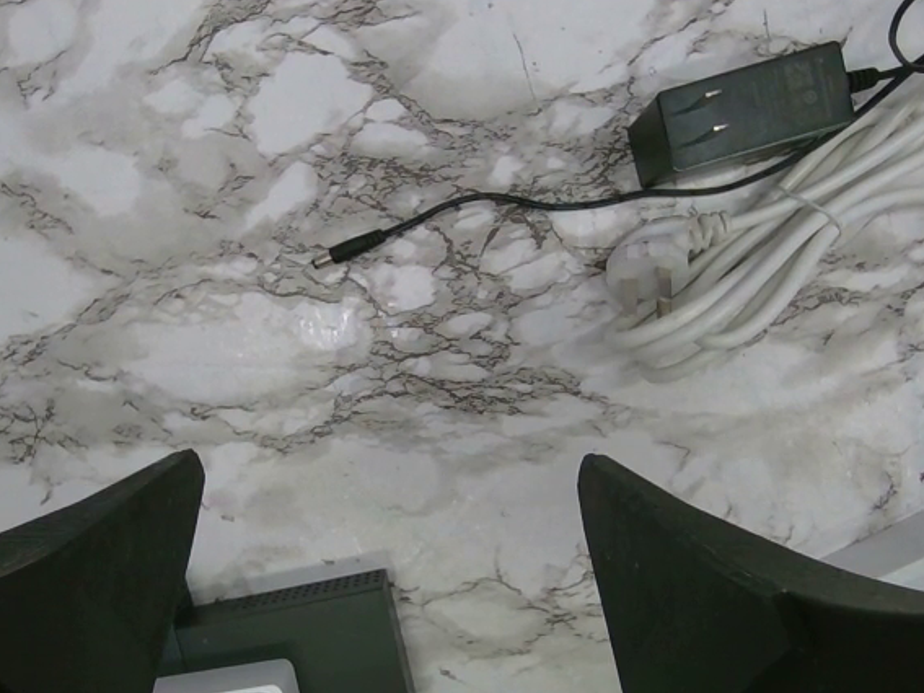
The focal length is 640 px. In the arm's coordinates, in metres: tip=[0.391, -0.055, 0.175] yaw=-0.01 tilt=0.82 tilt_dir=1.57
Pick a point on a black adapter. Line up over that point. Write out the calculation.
Black adapter: at (747, 114)
Spot straight below the gripper: (406, 408)
Offset right in the picture ≈ 0.135 m
Offset up in the picture ≈ 0.119 m
Picture right, in the arm's axes = (cos(yaw), sin(yaw)) = (cos(-0.01), sin(-0.01)) = (1.000, -0.010)
Picture up, in the arm's axes = (-sin(yaw), cos(yaw)) = (0.010, 1.000)
Move = offset right × picture right + offset up × picture up = 0.135 × (1.000, -0.010) + 0.119 × (0.010, 1.000) = (0.136, 0.118) m
Target = tip + move = (0.391, -0.055) + (0.136, 0.118) = (0.527, 0.063) m
Length of the move = √(0.136² + 0.118²) = 0.180 m
Already lined up (within 0.02 m)? 0.180 ≥ 0.02, so no
